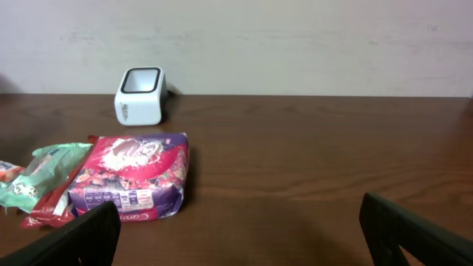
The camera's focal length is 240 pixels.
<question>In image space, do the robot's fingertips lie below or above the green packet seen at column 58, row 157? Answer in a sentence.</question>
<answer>The robot's fingertips appear below the green packet seen at column 58, row 157 in the photo.</answer>
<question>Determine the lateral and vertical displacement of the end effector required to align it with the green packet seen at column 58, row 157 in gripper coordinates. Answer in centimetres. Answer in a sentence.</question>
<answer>The sideways and vertical offset from the gripper's axis to the green packet seen at column 58, row 157 is 24.7 cm left and 9.9 cm down.</answer>
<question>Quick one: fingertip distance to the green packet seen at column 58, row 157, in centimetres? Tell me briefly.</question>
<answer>34.1 cm.</answer>
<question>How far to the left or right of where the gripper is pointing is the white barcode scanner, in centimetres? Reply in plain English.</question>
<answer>18.1 cm left to line up with the white barcode scanner.</answer>
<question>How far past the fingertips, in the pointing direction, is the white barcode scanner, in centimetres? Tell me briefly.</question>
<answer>About 38.0 cm.</answer>
